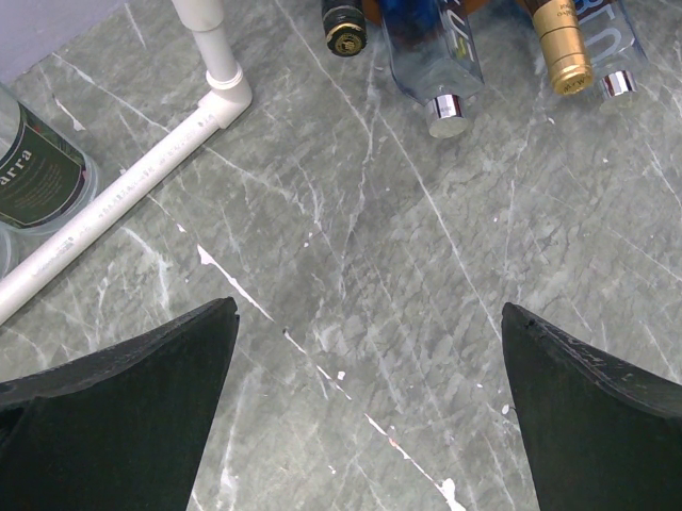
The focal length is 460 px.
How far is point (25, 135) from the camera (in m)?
0.330
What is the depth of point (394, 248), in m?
0.428
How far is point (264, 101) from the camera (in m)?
0.468
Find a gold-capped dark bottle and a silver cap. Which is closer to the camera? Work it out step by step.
Gold-capped dark bottle: pixel (336, 27), depth ≈ 30.8 cm
Silver cap: pixel (449, 122), depth ≈ 38.4 cm
Depths: 30.8 < 38.4
Closer: gold-capped dark bottle
